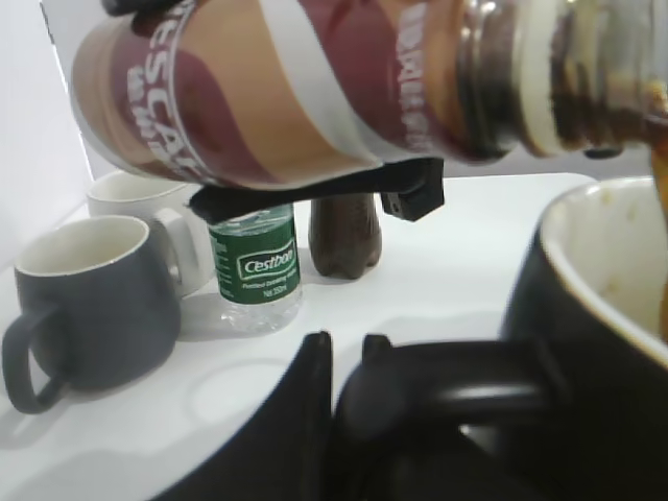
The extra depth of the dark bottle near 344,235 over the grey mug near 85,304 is 11.3 cm.
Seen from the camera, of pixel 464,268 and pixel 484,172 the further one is pixel 484,172.
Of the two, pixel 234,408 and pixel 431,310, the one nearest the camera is pixel 234,408.
